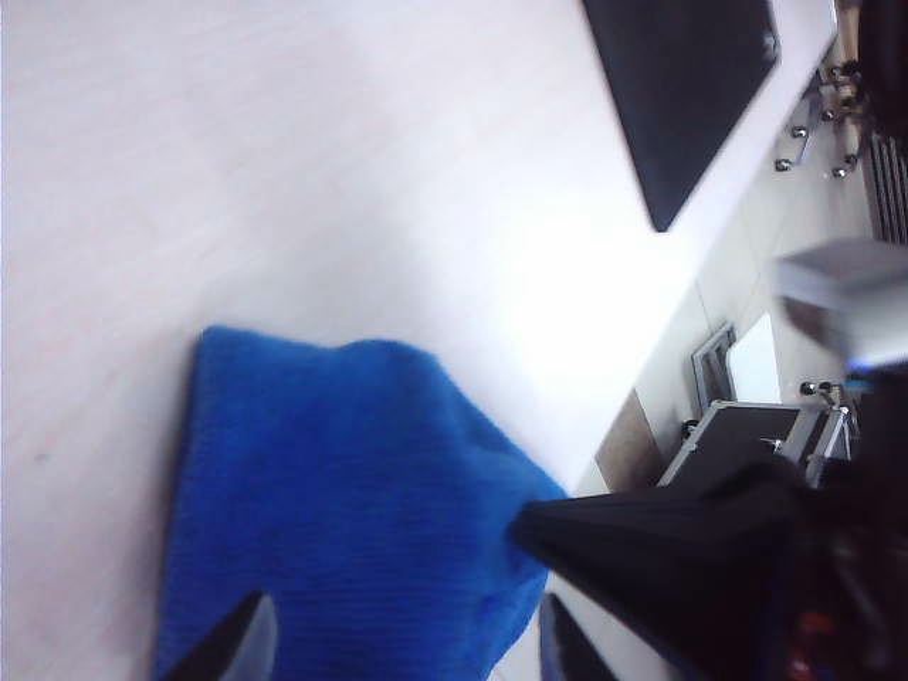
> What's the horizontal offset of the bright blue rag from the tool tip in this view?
About 0.025 m to the left.
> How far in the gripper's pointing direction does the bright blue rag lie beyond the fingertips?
Close to 0.077 m.
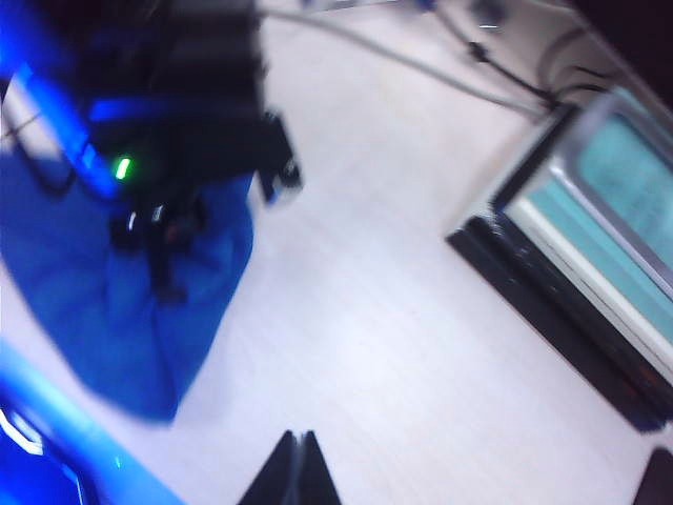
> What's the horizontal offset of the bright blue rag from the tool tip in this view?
About 0.145 m to the left.
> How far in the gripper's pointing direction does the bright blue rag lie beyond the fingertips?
Close to 0.196 m.
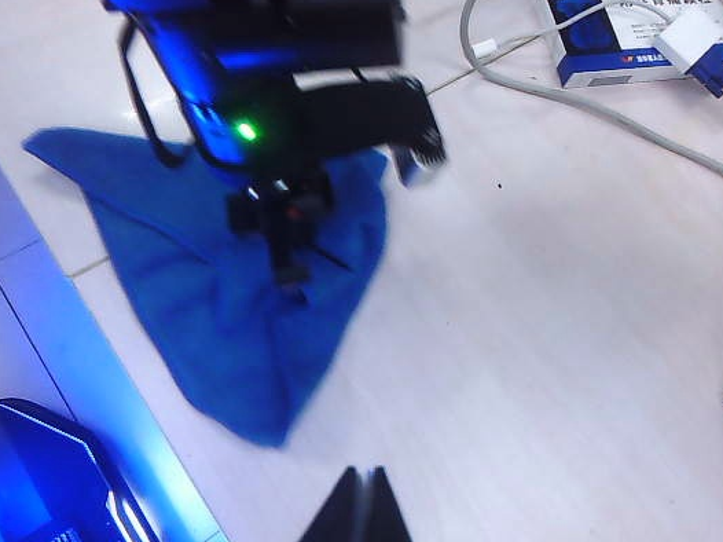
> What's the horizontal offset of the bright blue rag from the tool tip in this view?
About 0.105 m to the left.
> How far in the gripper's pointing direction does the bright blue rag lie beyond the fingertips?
Close to 0.230 m.
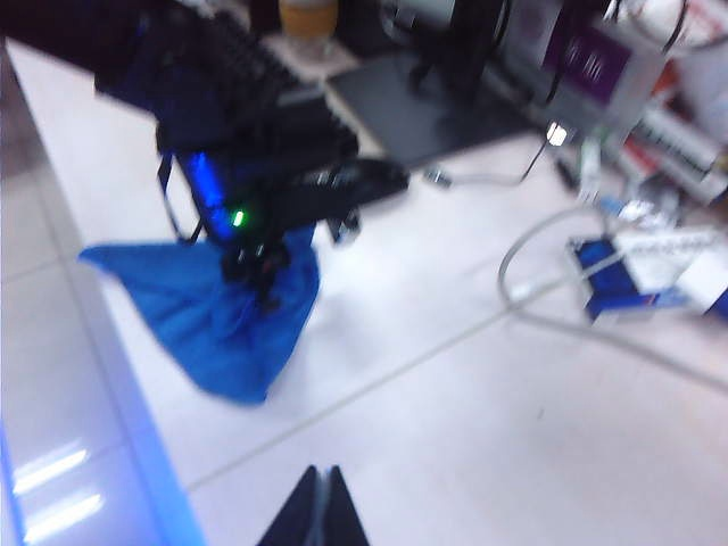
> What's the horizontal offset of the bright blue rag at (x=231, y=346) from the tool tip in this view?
About 0.124 m to the left.
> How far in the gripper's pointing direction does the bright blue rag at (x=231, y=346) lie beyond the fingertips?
Close to 0.302 m.
